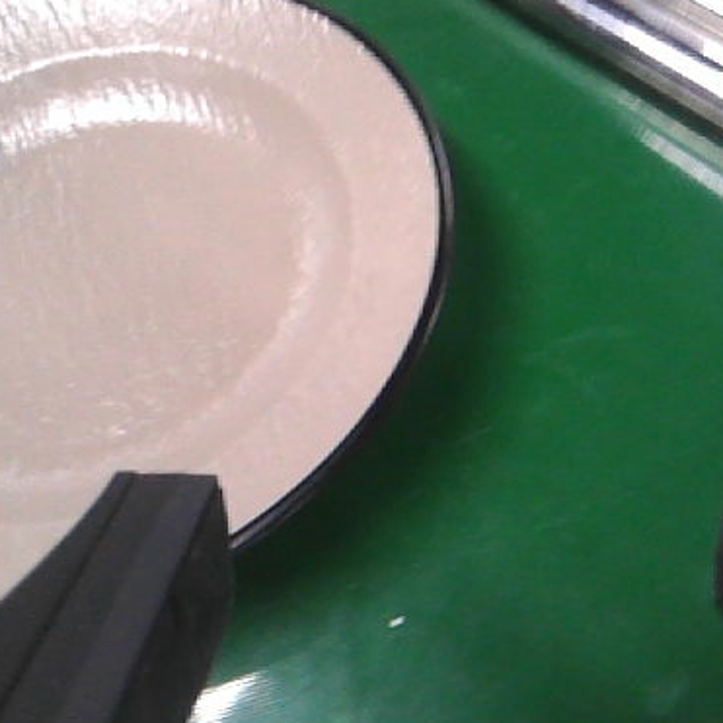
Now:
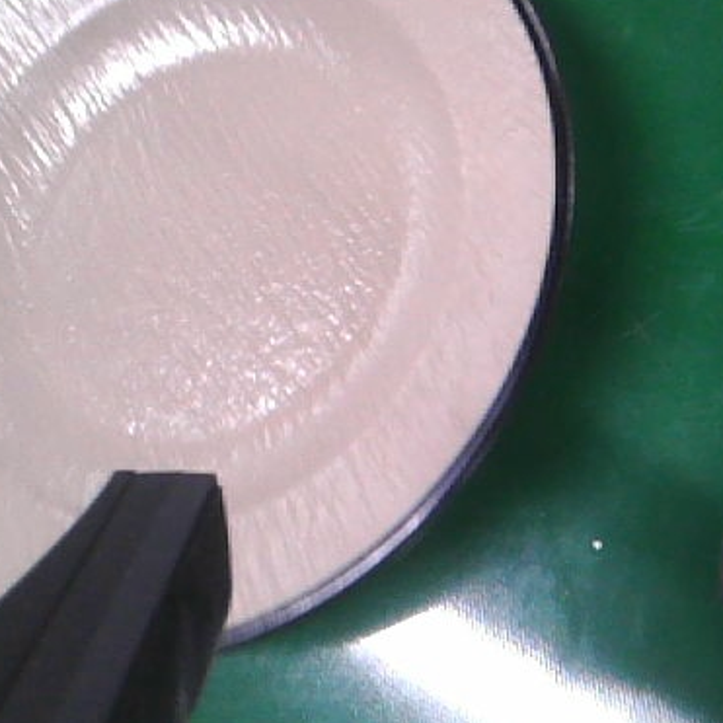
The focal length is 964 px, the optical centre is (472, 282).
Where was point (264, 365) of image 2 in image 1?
[123, 396]
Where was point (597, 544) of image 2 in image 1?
[398, 620]
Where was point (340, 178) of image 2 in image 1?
[240, 250]
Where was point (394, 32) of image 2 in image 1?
[321, 141]
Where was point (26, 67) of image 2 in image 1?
out of view
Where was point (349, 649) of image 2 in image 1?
hidden
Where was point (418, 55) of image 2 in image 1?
[337, 163]
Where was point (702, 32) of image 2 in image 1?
[573, 208]
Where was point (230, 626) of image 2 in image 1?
hidden
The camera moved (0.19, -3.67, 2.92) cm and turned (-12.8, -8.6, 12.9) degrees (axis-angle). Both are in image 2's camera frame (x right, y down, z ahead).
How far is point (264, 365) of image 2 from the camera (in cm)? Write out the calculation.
Same point in image 1: (123, 396)
Lens distortion: small
With the camera's turn undone = (123, 396) rotated by (12.8, 8.6, -12.9) degrees = (290, 237)
Shift in y = 237 − 365 = -128 px
Pixels from centre = 237 − 282 = -45 px
Depth = (focal length × move down − pixels from centre × move ahead) ÷ shift = (964 × (-3.67) − (-45) × 2.92) ÷ (-128) = (-3537.88 − (-131.4)) ÷ (-128) = -3406.48 ÷ (-128) = 26.6 cm
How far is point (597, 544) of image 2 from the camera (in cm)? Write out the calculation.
Same point in image 1: (398, 620)
Lens distortion: small
With the camera's turn undone = (398, 620) rotated by (12.8, 8.6, -12.9) degrees = (593, 386)
Shift in y = 386 − 544 = -158 px
Pixels from centre = 386 − 282 = 104 px
Depth = (focal length × move down − pixels from centre × move ahead) ÷ shift = (964 × (-3.67) − 104 × 2.92) ÷ (-158) = (-3537.88 − 303.68) ÷ (-158) = -3841.56 ÷ (-158) = 24.3 cm
